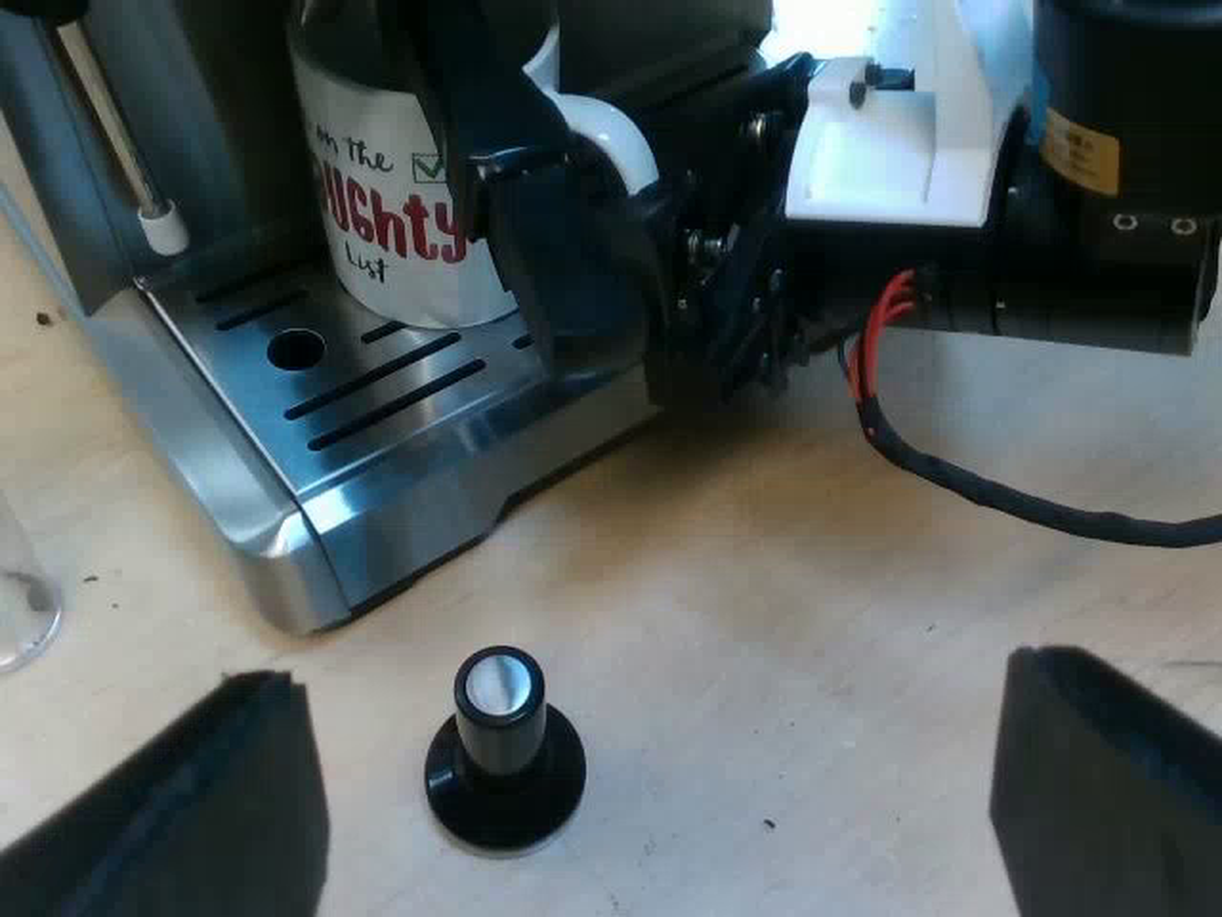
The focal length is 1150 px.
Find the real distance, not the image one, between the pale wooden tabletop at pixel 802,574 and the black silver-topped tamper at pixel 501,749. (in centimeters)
Close to 14.4 cm.
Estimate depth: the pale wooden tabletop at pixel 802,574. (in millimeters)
Maybe 416 mm.
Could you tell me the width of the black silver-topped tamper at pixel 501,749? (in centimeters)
Around 4.7 cm, I'd say.
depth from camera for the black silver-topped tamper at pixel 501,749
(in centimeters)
The black silver-topped tamper at pixel 501,749 sits about 31.8 cm away.
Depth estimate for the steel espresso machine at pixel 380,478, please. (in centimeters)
The depth is 36.3 cm.
